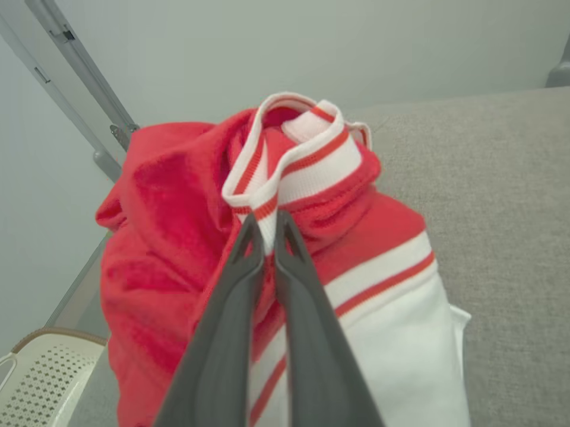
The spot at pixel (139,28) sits 59.5 cm from the camera.
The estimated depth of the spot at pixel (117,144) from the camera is 79.6 cm.
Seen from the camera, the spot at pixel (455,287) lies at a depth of 17.9 cm.
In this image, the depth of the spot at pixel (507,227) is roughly 19.6 cm.
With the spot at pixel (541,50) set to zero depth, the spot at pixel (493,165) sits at -27.5 cm.
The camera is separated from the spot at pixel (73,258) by 66.7 cm.
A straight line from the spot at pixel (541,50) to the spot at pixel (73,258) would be 106.0 cm long.
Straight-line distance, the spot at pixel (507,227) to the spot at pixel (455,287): 5.8 cm.
